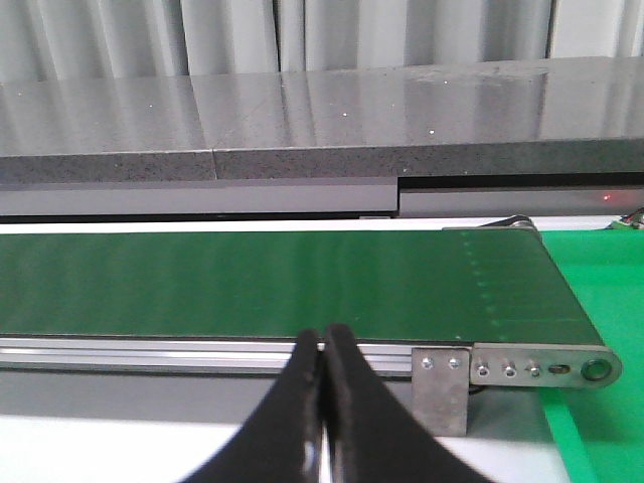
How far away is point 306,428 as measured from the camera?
7.4 cm

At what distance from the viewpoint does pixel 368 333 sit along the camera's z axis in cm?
31.0

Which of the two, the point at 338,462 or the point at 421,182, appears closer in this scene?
the point at 338,462

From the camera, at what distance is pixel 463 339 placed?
0.975ft

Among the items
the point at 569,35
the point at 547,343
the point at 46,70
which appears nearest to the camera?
the point at 547,343

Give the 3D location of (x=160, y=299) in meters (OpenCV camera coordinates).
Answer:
(-0.122, 0.050, 0.363)

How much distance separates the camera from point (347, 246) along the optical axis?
0.417 metres

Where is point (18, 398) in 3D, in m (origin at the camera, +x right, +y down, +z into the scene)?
(-0.238, 0.130, 0.384)

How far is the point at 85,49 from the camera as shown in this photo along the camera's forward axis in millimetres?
1327

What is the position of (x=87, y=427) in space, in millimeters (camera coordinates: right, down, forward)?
(-170, 139, 354)

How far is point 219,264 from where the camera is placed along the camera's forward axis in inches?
15.90

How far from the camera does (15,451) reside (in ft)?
1.106

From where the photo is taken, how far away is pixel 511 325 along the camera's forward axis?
0.305 metres

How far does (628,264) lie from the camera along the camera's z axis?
18.75 inches

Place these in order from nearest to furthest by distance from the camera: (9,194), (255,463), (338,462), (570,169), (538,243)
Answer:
(255,463) < (338,462) < (538,243) < (570,169) < (9,194)

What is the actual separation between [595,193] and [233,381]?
46.1 cm

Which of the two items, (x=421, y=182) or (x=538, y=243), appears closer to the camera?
(x=538, y=243)

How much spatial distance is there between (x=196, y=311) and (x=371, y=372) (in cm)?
27.4

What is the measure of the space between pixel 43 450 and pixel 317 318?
8.15 inches

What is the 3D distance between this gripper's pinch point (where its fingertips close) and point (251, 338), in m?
0.208

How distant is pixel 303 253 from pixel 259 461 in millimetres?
345

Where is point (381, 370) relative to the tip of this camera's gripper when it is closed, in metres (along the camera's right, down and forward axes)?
(0.034, 0.056, 0.192)

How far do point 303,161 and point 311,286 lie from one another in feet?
0.863

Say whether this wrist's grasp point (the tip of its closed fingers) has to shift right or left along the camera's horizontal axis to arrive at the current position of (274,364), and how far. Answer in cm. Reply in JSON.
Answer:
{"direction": "left", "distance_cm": 3.4}

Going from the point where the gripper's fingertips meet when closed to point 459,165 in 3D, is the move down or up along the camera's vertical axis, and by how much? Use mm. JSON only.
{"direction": "up", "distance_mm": 108}

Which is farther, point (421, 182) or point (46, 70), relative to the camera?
point (46, 70)

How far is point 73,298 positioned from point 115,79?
42.52 inches
